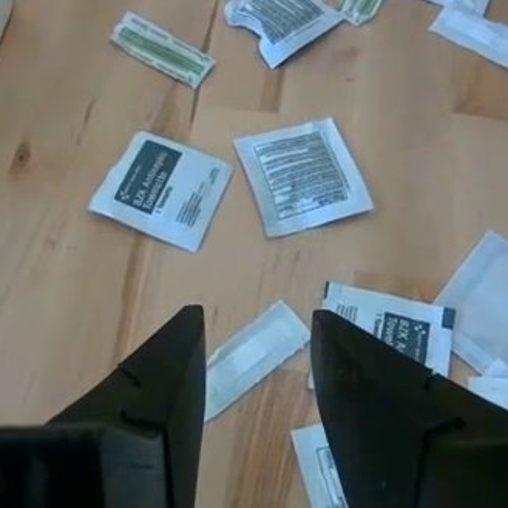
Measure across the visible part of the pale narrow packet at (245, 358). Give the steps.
Actual size ≈ 2.1 cm
Edge pixels: (230, 338), (261, 378)
Size in the image = √((261 − 230)² + (378 − 338)²) = 51 px
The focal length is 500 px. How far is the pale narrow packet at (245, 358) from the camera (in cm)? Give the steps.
Distance from the camera = focal length × actual size ÷ size in the image = 500 × 2.1 ÷ 51 = 20.6 cm
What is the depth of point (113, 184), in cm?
24.4
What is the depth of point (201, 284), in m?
0.227
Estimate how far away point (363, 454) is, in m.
0.078
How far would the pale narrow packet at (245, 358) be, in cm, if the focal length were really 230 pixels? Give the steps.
Distance from the camera = focal length × actual size ÷ size in the image = 230 × 2.1 ÷ 51 = 9.5 cm
